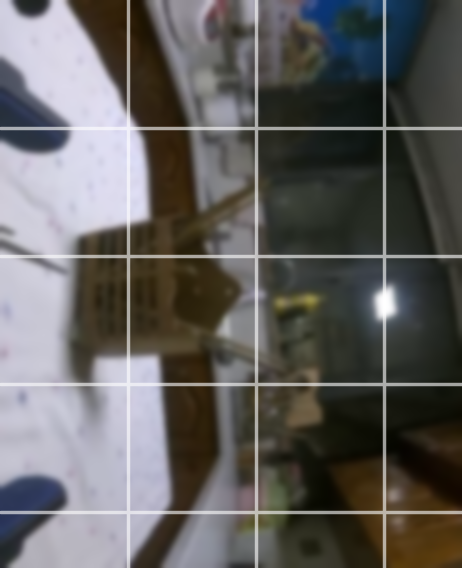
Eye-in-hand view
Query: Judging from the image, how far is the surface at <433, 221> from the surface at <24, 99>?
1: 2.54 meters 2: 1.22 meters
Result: 1
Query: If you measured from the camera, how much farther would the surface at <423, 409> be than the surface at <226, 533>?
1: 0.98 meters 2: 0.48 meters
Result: 1
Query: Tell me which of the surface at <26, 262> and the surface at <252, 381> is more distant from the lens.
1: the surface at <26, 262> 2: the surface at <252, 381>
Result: 2
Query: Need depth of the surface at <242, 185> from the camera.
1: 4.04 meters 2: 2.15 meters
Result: 2
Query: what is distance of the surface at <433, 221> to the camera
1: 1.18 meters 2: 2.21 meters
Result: 2
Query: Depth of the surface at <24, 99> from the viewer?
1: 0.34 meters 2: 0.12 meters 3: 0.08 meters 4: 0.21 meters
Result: 3
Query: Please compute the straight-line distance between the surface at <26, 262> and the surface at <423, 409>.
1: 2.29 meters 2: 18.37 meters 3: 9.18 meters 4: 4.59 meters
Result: 1
